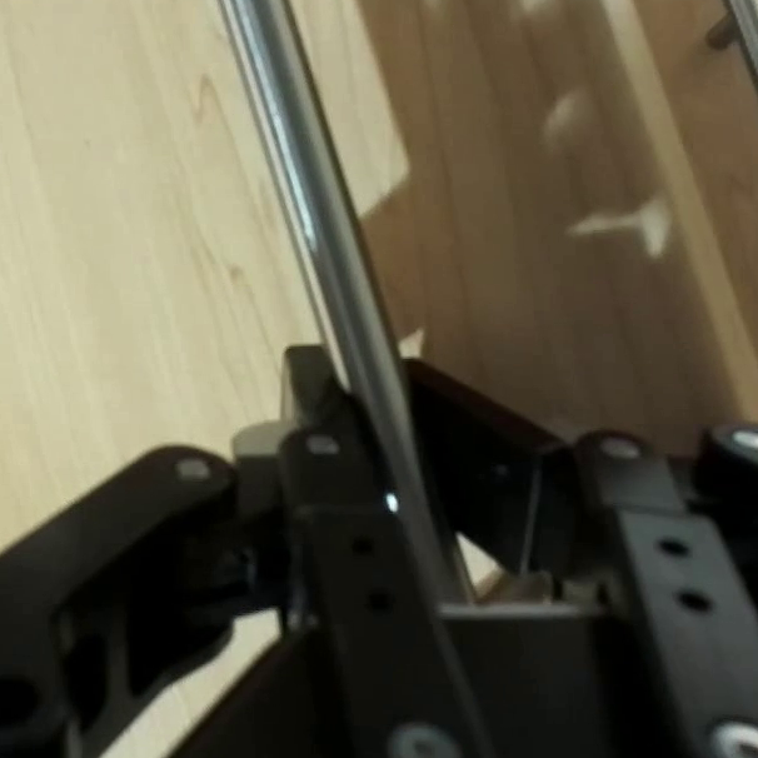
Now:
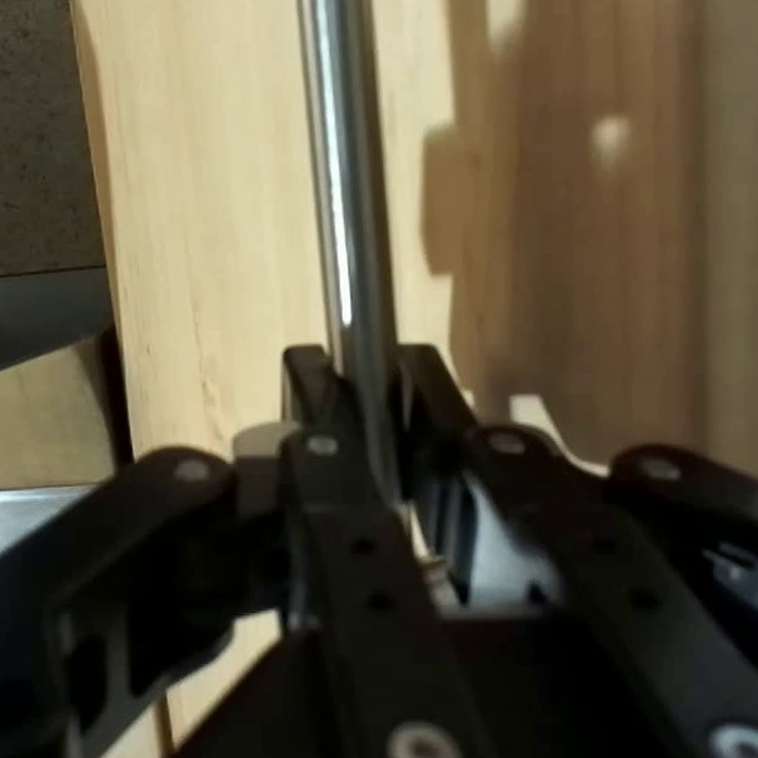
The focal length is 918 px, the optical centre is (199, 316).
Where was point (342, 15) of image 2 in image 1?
moved
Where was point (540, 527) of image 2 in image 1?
on the gripper
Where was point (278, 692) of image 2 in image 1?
on the gripper
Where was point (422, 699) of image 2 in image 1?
on the gripper
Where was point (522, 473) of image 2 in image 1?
on the gripper
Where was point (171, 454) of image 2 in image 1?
on the gripper
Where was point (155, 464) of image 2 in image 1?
on the gripper
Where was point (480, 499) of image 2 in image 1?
on the gripper
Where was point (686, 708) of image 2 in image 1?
on the gripper
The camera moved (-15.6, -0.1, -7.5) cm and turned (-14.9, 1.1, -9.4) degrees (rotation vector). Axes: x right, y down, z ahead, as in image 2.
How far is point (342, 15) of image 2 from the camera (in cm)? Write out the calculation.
In image 1: it moved, so can't triangulate
Depth ≈ 13.9 cm
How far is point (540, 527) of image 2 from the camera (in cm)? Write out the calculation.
In image 1: it moves with the camera, so can't triangulate
Depth ≈ 10.1 cm
